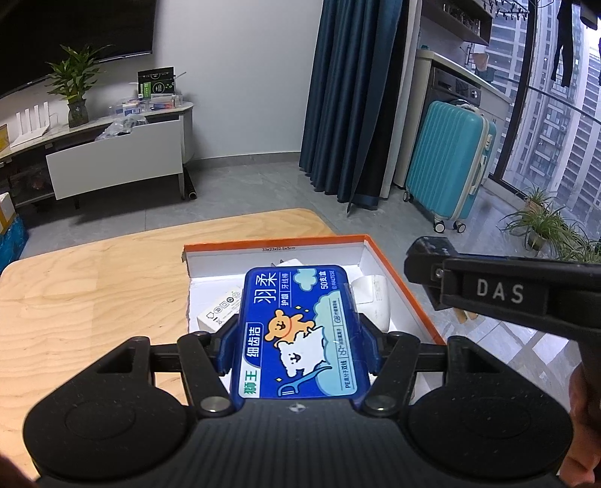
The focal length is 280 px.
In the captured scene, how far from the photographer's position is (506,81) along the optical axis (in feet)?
5.273

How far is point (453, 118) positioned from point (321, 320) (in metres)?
1.350

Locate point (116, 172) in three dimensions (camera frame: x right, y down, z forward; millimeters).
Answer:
(-735, -341, 917)

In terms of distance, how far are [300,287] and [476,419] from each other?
111 millimetres

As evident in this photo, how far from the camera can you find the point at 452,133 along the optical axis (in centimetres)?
107.5

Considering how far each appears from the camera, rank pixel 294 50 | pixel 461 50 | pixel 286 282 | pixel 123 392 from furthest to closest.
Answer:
pixel 461 50 > pixel 294 50 > pixel 286 282 > pixel 123 392

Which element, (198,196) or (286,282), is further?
(198,196)

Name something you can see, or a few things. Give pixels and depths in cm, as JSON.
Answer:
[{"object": "white TV cabinet", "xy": [116, 165], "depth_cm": 90.2}, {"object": "light wooden table", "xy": [94, 285], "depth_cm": 29.3}, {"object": "teal suitcase", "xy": [446, 161], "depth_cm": 114.8}, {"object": "orange-rimmed white box", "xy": [373, 262], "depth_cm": 34.6}, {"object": "white adapter", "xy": [371, 296], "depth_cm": 26.1}, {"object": "blue floss pick box", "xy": [300, 330], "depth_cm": 12.6}]

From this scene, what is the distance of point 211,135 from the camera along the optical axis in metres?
1.471

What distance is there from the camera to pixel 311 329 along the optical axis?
126 millimetres

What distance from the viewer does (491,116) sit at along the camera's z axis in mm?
1585

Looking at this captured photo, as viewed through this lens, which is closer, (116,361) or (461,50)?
(116,361)

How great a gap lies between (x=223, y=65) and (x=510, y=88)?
236.6cm

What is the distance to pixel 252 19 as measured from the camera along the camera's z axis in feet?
3.530

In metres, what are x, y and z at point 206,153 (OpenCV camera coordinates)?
(-0.554, -0.617, 1.529)

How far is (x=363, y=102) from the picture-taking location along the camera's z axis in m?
1.079

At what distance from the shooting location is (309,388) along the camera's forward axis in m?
0.103

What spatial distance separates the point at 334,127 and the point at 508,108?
1776 mm
